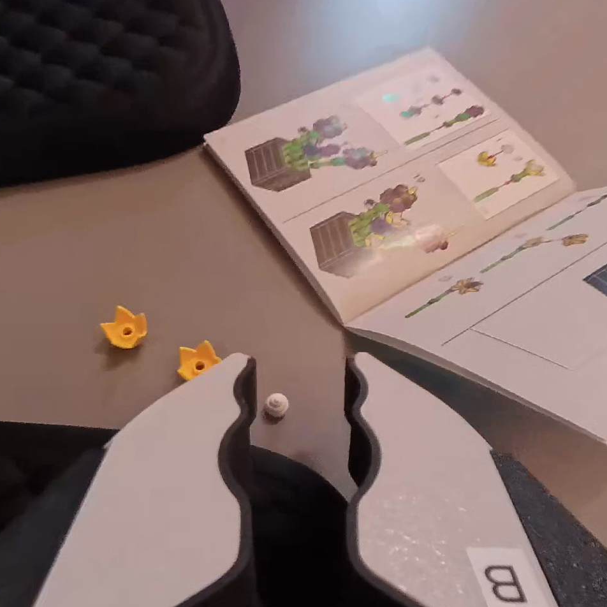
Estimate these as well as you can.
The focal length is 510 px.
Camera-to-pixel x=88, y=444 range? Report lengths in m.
The range from the camera to pixel x=88, y=444 is 0.142 meters.
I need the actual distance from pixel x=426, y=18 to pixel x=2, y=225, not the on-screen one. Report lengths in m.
Taking depth into account, pixel x=426, y=18 and pixel x=2, y=225 are 0.216 meters apart.
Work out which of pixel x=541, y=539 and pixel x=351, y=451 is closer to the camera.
Of pixel x=541, y=539 and pixel x=351, y=451, nearest the camera position is pixel x=541, y=539.
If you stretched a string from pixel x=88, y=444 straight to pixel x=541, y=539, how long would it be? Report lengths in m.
Pixel x=88, y=444 and pixel x=541, y=539 sit about 0.120 meters from each other.
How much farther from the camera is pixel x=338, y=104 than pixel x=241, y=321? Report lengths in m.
The depth gap between pixel x=241, y=321 and the farther pixel x=338, y=104 is 0.055 meters.
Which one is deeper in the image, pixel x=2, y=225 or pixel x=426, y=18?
Between pixel x=426, y=18 and pixel x=2, y=225, the greater distance from the camera belongs to pixel x=426, y=18.
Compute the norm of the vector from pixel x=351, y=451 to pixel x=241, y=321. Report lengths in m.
A straight line from pixel x=351, y=451 to pixel x=241, y=321 would be 0.089 meters long.
